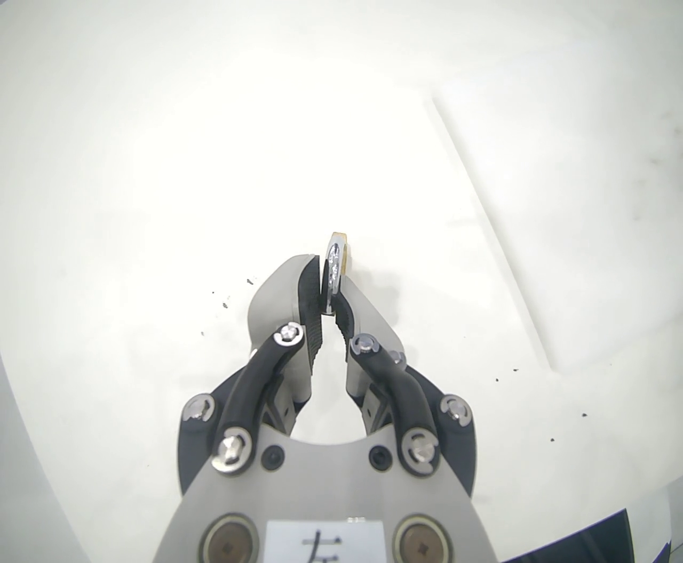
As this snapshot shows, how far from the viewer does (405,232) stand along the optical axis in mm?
166

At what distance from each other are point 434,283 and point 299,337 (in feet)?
0.388

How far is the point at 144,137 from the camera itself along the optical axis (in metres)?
0.174

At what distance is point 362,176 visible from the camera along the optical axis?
0.167m

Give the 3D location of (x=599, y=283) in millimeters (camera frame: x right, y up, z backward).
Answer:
(178, -1, -158)

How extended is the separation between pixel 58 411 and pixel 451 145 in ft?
1.182

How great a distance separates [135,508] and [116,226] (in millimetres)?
225

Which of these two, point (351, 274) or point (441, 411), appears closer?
point (441, 411)

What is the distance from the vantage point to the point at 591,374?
0.161 m

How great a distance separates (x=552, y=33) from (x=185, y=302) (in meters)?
0.320

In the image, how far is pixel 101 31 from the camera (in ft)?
0.567

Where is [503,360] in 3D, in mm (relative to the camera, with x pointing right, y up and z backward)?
(114, -52, -165)

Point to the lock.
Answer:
[336, 256]

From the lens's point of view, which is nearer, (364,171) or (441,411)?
(441,411)

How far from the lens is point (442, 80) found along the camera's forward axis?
161 mm

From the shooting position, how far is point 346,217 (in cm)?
16.8

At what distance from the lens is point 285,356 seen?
0.247 feet
